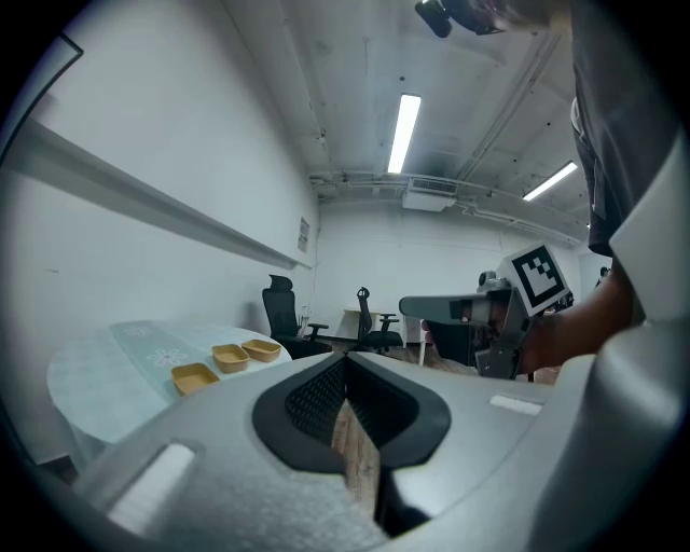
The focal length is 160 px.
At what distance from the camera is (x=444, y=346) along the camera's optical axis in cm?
19.2

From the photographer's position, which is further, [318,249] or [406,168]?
[318,249]

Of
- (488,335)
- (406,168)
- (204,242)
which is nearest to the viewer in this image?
(488,335)

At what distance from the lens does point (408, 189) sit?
2754mm

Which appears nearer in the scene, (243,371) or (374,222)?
(243,371)

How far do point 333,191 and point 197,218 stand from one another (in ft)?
9.200

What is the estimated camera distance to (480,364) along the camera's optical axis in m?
0.138

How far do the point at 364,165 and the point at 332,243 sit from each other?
167.4 cm

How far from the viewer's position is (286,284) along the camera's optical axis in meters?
1.789

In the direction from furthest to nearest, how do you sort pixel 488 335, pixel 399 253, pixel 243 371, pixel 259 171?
pixel 399 253 > pixel 259 171 > pixel 243 371 > pixel 488 335

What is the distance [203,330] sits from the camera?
0.756 m

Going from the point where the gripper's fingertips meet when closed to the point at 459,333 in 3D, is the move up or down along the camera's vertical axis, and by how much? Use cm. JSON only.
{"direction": "down", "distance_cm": 2.5}

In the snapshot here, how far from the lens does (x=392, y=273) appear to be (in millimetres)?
3250

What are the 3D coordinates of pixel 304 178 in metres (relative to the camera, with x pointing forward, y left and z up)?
(2.602, 0.692, 1.684)

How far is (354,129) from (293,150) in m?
0.940

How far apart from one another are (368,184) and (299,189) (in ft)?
4.566

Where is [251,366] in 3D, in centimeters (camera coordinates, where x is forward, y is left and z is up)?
(52.6, 35.1, -35.4)

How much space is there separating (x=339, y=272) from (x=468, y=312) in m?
3.219

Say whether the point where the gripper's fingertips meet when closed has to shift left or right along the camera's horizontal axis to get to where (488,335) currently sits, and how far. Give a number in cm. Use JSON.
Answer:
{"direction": "right", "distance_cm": 16.9}

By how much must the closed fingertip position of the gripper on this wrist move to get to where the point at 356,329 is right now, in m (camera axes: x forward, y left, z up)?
(3.056, -0.243, -1.070)

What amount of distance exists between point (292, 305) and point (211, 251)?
103.6 cm

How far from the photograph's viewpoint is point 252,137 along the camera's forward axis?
1.178 metres

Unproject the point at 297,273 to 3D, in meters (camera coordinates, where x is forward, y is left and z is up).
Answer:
(2.842, 0.834, 0.004)

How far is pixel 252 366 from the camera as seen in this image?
53.1 centimetres

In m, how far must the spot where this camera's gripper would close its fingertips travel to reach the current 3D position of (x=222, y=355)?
0.716

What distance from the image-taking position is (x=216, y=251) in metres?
1.189
